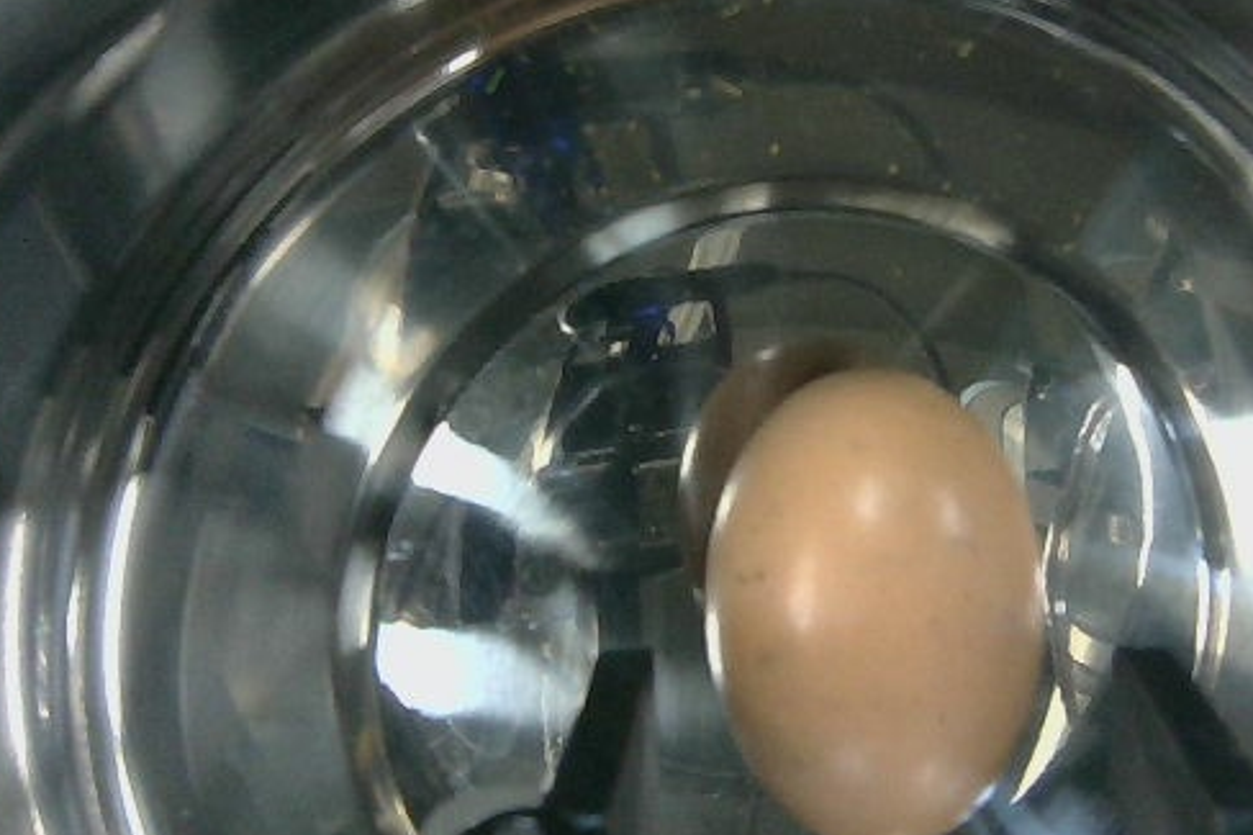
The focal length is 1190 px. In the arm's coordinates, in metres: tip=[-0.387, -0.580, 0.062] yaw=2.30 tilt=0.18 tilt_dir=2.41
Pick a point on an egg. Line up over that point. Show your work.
Egg: at (876, 602)
Spot straight below the gripper: (882, 710)
Error right in the image: about -0.006 m
Error up in the image: about 0.023 m
Image right, in the arm's axes = (cos(yaw), sin(yaw)) = (cos(2.30), sin(2.30)) = (-0.666, 0.746)
Image up, in the arm's axes = (-sin(yaw), cos(yaw)) = (-0.746, -0.666)
Move = error right * image right + error up * image up = -0.006 * (-0.666, 0.746) + 0.023 * (-0.746, -0.666) = (-0.013, -0.020) m
Goal = tip + move = (-0.387, -0.580) + (-0.013, -0.020) = (-0.400, -0.600) m
Distance to move = sqrt((-0.013)^2 + (-0.020)^2) = 0.024 m
Lined up to begin with (within 0.02 m)? 0.024 >= 0.02, so no
